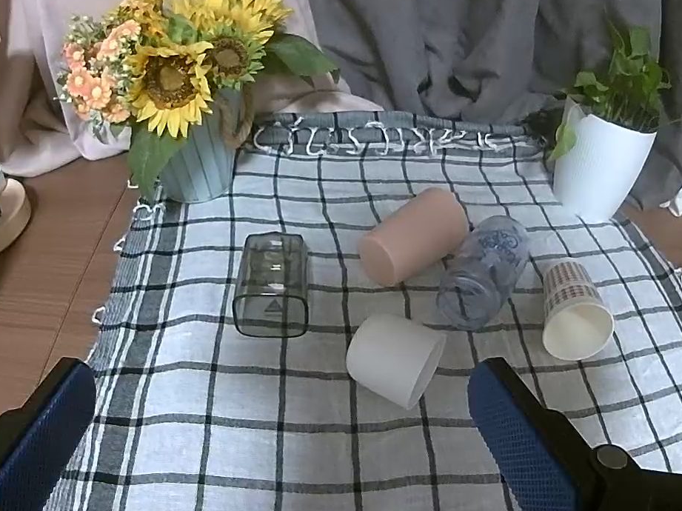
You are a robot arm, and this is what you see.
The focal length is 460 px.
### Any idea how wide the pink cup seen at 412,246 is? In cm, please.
6.9

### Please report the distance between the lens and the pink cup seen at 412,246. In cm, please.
44.1

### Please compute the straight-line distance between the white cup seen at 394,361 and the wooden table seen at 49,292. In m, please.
0.382

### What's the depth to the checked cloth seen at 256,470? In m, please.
0.315

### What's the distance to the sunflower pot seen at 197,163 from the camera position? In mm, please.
545

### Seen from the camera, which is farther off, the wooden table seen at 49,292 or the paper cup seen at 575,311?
wooden table

